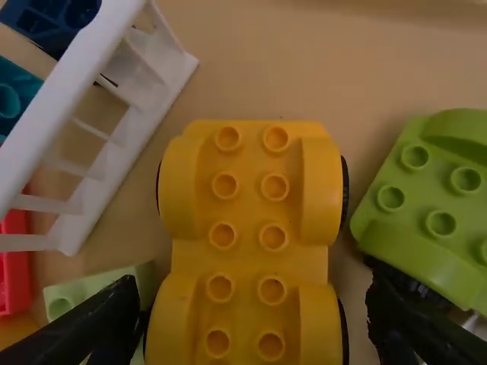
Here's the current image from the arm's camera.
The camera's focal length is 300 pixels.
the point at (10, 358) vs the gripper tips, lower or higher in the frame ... Lower
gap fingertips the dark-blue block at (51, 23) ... 11.3 cm
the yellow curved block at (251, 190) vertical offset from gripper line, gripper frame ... Up: 2.9 cm
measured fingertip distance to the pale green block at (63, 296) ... 6.5 cm
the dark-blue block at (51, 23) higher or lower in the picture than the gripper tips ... Higher
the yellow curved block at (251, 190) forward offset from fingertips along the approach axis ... 1.5 cm
